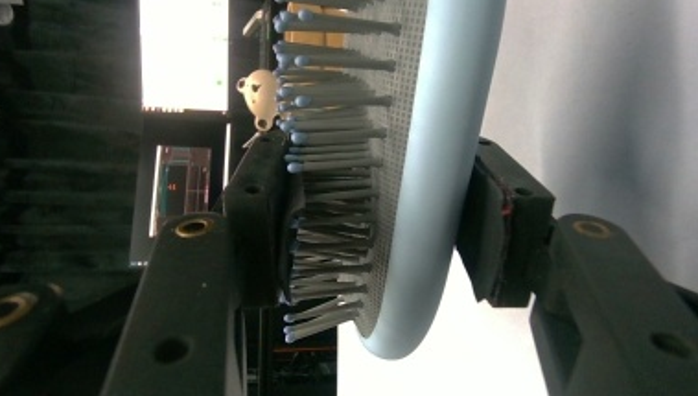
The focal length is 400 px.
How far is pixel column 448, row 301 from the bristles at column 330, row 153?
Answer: 13.3cm
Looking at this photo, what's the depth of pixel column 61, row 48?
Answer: 209.1cm
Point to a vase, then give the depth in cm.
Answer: I don't see the vase anywhere in the frame.
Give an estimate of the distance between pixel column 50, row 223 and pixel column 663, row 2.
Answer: 264.3cm
